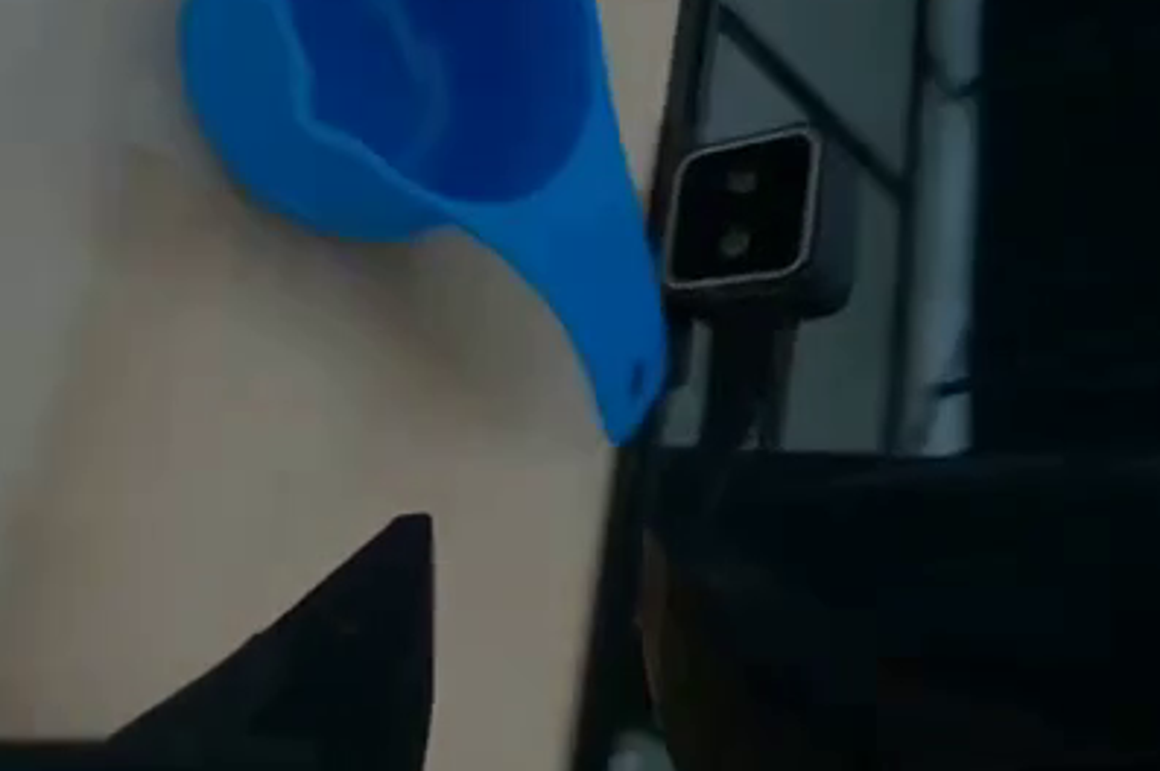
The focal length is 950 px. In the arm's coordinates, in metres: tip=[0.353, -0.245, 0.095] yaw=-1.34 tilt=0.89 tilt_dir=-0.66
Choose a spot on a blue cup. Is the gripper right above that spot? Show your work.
Blue cup: pixel (392, 48)
Going straight down, the gripper lands at: (160, 561)
Gap right in the picture ≈ 0.044 m
Gap up in the picture ≈ 0.117 m
Picture right, in the arm's axes = (cos(yaw), sin(yaw)) = (cos(-1.34), sin(-1.34)) = (0.229, -0.973)
Picture up, in the arm's axes = (-sin(yaw), cos(yaw)) = (0.973, 0.229)
Move = gap right × picture right + gap up × picture up = 0.044 × (0.229, -0.973) + 0.117 × (0.973, 0.229) = (0.124, -0.016) m
Goal = tip + move = (0.353, -0.245) + (0.124, -0.016) = (0.477, -0.261) m
Length of the move = √(0.124² + (-0.016)²) = 0.125 m
Lined up (within 0.02 m)? 0.125 ≥ 0.02, so no
